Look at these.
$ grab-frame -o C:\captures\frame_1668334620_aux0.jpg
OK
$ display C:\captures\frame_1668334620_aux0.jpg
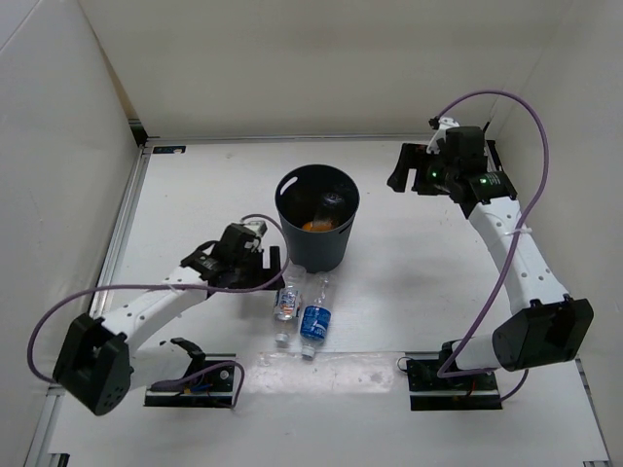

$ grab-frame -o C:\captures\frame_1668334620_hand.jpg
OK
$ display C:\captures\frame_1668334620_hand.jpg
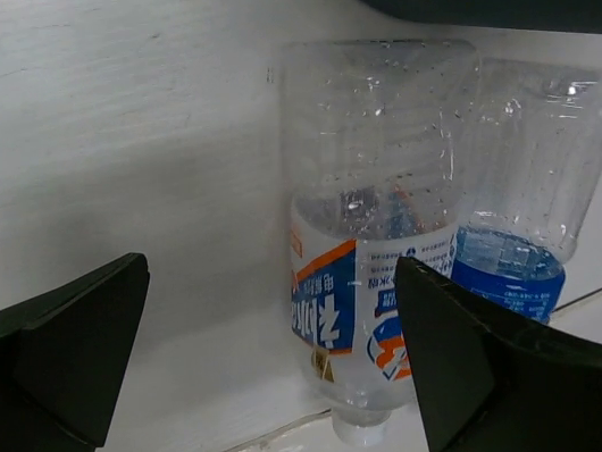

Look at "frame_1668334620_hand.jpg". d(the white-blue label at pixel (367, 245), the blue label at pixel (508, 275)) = 8.9 centimeters.
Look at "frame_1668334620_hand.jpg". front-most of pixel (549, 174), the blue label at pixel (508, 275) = The blue label at pixel (508, 275).
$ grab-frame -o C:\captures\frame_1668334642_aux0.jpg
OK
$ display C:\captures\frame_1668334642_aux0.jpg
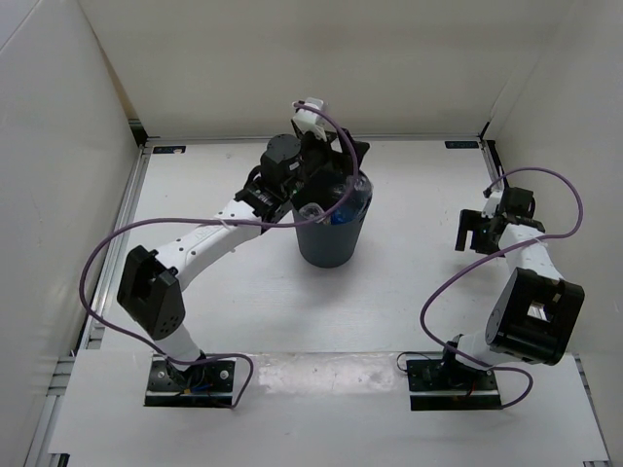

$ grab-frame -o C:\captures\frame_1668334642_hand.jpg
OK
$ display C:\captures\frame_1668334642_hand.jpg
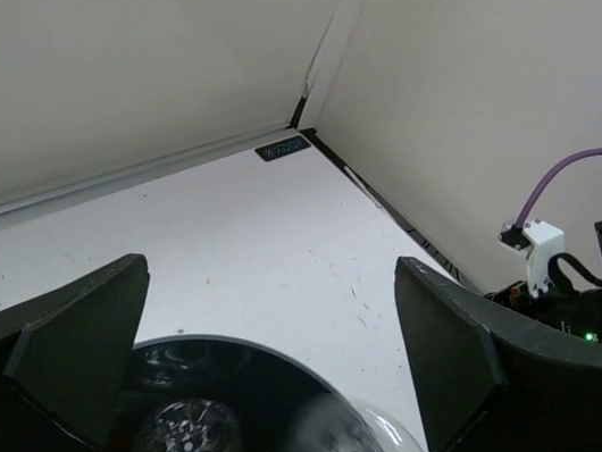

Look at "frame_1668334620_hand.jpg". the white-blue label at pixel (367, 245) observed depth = 17.0 centimeters.
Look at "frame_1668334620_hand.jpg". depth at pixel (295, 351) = 25.1 centimeters.
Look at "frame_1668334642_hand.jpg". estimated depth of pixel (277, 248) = 61.3 centimeters.
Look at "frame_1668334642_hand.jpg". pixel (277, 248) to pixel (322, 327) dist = 12.6 centimeters.
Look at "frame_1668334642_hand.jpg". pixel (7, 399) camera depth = 7.7 centimeters.
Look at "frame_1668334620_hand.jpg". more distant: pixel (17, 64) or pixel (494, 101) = Pixel (494, 101).
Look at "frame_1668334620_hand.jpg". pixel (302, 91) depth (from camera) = 19.6 centimeters.
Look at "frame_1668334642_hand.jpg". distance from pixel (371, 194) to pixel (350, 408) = 63.5 centimeters.
